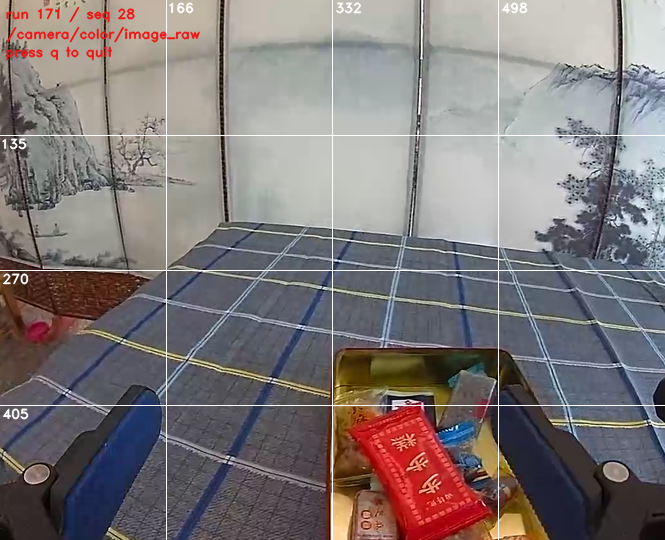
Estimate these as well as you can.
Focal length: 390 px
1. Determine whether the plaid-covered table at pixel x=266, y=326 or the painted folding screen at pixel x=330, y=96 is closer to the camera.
Going with the plaid-covered table.
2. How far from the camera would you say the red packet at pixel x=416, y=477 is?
Somewhere near 0.235 m.
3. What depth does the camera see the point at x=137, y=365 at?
0.395 m or so.
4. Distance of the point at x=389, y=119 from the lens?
That's 0.862 m.
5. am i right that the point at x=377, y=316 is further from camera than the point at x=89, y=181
no
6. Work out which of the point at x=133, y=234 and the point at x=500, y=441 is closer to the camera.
It looks like the point at x=500, y=441 is nearer.
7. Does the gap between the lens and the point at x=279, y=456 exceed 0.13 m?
yes
